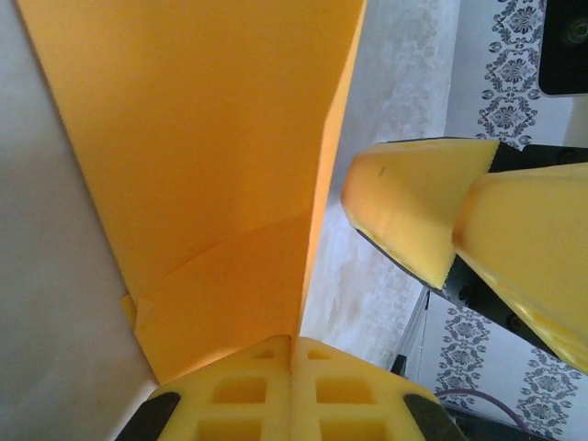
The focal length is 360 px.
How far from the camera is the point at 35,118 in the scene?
0.188 ft

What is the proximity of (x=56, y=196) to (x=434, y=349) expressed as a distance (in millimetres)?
713

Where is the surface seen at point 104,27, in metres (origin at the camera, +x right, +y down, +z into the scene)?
(-0.032, -0.034, 0.061)

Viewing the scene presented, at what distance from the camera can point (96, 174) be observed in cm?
6.6

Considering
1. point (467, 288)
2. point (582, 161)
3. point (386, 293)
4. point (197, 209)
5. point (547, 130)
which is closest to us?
point (197, 209)

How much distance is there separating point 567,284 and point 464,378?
702 mm

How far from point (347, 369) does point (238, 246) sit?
43 mm

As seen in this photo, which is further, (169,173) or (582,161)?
(582,161)

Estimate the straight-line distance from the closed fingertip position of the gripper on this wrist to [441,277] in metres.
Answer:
0.07

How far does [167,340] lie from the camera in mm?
87

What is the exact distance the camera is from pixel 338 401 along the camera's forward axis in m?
0.07

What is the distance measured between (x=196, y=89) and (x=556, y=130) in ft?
1.80

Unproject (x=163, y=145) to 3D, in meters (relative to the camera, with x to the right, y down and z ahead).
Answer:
(-0.026, -0.016, 0.076)

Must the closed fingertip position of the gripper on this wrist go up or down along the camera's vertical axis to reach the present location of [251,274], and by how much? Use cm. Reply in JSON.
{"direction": "up", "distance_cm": 2.0}

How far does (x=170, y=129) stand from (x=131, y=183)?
0.047 feet

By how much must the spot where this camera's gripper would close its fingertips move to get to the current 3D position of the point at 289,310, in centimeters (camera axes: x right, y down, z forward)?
(0.0, -0.8, 1.4)

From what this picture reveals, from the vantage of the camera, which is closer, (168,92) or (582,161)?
(168,92)

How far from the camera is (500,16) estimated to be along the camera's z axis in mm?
458

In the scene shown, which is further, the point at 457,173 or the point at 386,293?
the point at 386,293

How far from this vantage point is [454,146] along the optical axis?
0.12 meters

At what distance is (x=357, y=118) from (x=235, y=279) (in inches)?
4.78

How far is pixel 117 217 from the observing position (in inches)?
2.83

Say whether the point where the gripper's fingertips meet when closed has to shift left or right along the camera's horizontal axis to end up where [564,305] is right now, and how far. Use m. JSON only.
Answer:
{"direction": "right", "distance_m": 0.048}

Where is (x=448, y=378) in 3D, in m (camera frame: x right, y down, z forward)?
(0.298, 0.286, 0.664)

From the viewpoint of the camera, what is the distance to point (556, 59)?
0.13 m

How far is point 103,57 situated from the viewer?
0.06 metres

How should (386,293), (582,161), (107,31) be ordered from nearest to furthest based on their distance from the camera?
1. (107,31)
2. (582,161)
3. (386,293)
